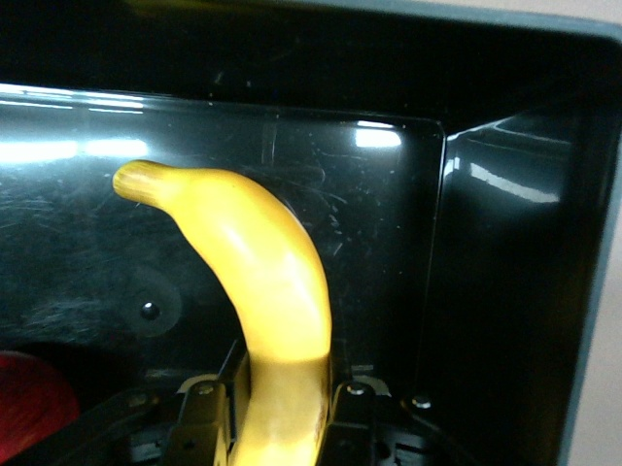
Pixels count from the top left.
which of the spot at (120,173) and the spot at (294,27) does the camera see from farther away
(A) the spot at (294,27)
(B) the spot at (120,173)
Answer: (B) the spot at (120,173)
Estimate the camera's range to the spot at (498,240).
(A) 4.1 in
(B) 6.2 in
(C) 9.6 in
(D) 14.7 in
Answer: (B) 6.2 in
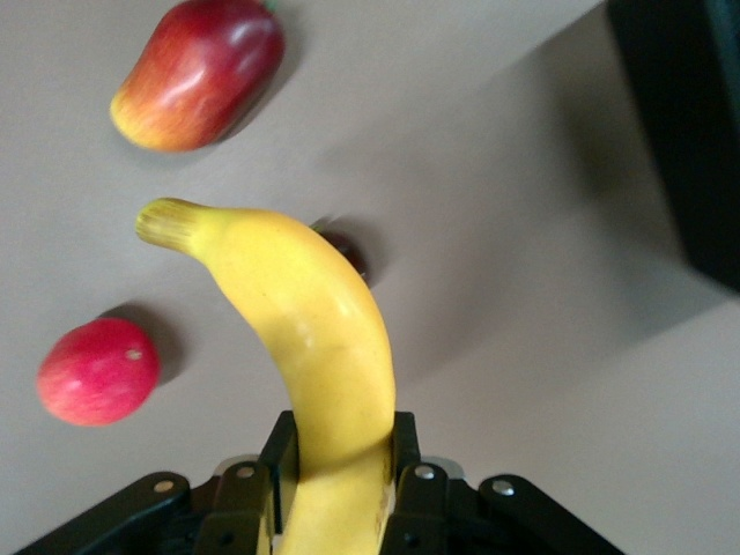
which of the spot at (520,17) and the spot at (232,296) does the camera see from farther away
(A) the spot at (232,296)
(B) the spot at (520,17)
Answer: (B) the spot at (520,17)
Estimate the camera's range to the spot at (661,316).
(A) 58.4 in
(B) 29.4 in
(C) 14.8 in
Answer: (C) 14.8 in
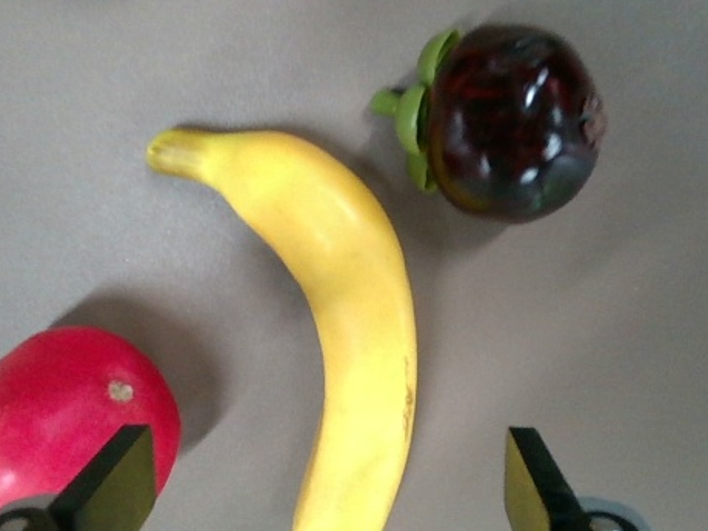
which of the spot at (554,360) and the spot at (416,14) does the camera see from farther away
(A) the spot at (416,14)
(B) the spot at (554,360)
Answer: (B) the spot at (554,360)
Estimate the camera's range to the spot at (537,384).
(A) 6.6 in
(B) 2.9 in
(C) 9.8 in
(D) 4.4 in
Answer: (C) 9.8 in
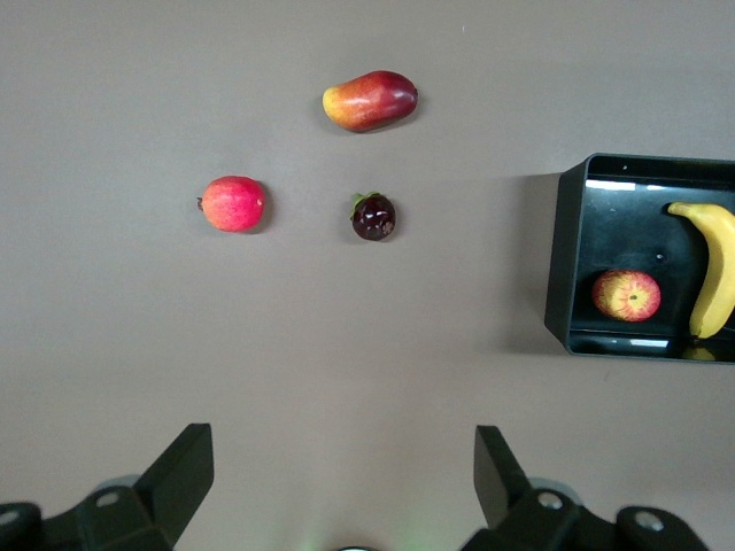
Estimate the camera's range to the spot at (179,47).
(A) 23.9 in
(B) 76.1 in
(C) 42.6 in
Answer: (A) 23.9 in
